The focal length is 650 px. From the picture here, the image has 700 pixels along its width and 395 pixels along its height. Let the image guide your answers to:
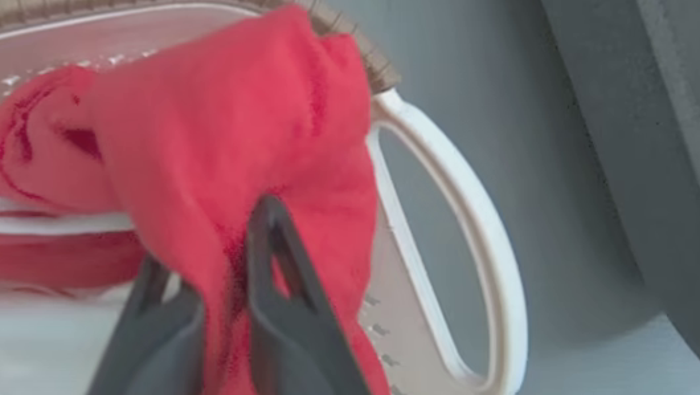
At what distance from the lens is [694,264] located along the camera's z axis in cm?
37.7

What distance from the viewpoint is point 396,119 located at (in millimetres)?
216

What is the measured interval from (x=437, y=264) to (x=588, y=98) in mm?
133

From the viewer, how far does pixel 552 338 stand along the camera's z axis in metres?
0.458

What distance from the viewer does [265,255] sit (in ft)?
0.295

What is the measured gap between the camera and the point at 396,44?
423 millimetres

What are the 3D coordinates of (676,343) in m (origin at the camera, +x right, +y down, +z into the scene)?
(0.225, 0.102, 0.495)

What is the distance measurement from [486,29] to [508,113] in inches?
2.30

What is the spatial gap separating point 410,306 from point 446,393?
3.3 centimetres

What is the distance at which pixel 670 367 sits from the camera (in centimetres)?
49.3

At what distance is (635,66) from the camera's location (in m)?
0.360

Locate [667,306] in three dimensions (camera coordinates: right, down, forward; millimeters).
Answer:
(185, 64, 417)

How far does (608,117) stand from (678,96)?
59mm

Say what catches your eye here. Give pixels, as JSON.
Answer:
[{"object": "red garment", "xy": [217, 110]}]

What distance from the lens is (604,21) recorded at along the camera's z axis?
0.369 meters
